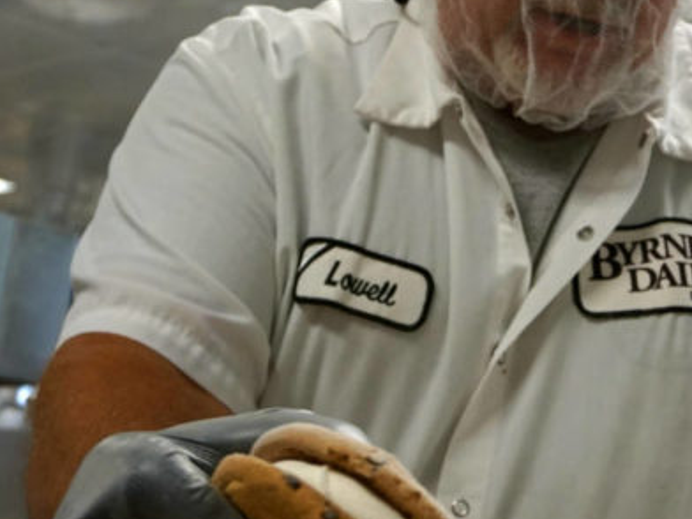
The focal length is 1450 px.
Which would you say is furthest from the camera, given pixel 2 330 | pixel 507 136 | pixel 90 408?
pixel 2 330

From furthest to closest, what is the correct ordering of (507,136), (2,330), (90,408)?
(2,330)
(507,136)
(90,408)

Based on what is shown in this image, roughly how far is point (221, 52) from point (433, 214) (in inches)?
12.4

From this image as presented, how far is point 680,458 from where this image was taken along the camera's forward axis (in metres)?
1.61

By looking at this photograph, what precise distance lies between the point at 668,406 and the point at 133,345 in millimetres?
590

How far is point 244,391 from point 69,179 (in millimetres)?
8685

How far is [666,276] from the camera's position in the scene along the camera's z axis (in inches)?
64.7

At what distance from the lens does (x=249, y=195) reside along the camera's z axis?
1627 millimetres

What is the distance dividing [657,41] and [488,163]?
25 centimetres

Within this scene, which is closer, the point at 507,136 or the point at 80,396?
the point at 80,396

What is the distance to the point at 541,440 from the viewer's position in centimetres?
162

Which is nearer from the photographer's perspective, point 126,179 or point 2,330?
point 126,179

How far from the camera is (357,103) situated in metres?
1.73

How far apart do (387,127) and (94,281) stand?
0.39 m

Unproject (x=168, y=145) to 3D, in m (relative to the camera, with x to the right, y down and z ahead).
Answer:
(-0.20, -0.13, 1.66)

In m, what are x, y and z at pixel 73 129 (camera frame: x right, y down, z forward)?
(-1.61, -0.78, 8.94)

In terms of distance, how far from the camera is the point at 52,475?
1412 mm

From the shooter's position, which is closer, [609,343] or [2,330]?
[609,343]

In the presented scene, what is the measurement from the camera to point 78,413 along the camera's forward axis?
143 cm

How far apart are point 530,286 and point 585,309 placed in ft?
0.22

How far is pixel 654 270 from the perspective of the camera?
1645mm

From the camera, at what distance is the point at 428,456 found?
1.63 metres

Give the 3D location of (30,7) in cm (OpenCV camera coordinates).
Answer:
(-146, -118, 700)
